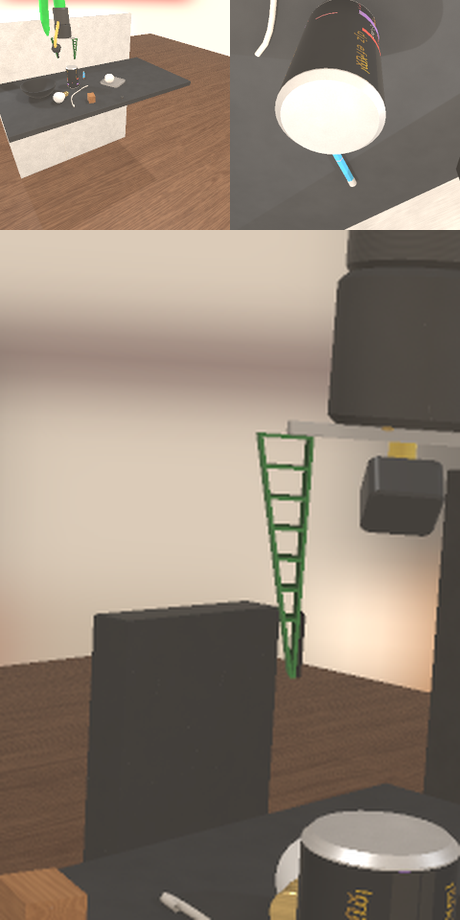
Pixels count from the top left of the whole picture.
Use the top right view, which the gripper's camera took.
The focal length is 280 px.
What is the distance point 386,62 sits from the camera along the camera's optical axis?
27.4cm

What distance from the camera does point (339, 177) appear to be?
1.303ft

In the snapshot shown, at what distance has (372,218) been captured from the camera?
2.053ft

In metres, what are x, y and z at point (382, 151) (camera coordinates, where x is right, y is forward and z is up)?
(0.049, 0.359, -0.047)

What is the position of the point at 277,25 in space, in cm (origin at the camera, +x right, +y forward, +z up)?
(-6.2, 25.6, 8.2)

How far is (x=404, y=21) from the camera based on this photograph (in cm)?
24.6

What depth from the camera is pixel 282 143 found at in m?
0.358

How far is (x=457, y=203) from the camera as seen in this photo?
49.5 cm

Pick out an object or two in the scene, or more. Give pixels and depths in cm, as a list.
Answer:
- can (335, 82): 14.6 cm
- pencil (345, 170): 37.1 cm

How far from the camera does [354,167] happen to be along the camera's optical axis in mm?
381

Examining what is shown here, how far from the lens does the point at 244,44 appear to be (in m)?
0.271
